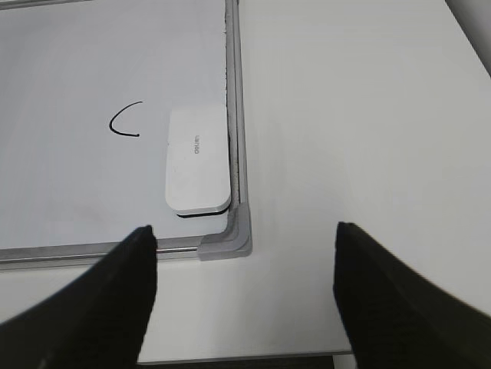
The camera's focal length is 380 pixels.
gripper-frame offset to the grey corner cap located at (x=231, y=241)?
Left 0.3 in; down 4.9 in; forward 7.2 in
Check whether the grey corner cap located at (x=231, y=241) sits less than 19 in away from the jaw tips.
Yep
